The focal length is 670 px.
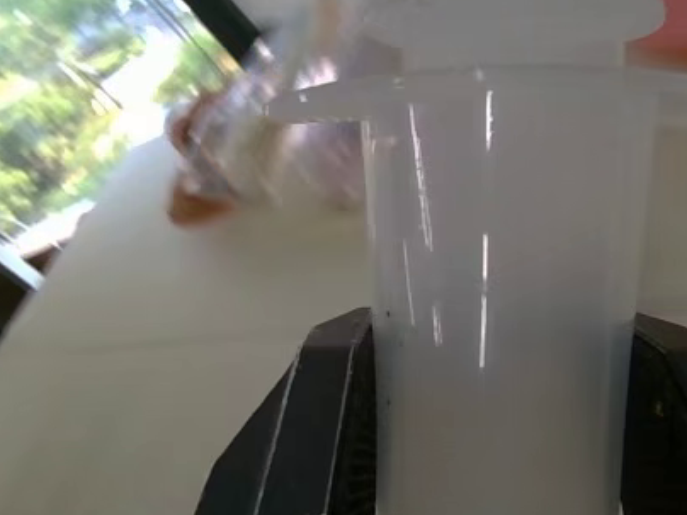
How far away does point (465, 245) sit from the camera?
7.7 cm

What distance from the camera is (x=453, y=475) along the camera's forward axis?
0.081 m

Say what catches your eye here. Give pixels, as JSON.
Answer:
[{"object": "clear barrel", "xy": [502, 260]}]

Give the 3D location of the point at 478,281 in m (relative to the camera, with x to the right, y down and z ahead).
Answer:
(0.015, 0.003, 0.076)

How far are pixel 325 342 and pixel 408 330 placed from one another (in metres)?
0.010

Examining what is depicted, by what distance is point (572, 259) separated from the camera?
0.075 meters

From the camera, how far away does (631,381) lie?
0.079 metres

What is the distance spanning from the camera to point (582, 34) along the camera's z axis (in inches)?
3.04

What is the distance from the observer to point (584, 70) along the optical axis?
7.3 cm

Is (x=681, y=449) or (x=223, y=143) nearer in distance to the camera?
(x=681, y=449)

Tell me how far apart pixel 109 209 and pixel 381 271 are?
74.0cm

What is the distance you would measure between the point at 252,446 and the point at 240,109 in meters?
0.499

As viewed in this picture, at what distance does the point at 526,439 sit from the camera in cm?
7.8

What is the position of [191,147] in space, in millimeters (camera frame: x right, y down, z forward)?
(-127, -92, 579)

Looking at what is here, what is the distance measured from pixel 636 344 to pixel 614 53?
0.035m

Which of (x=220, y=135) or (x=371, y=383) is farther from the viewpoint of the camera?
(x=220, y=135)

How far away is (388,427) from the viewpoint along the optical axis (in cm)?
8.5
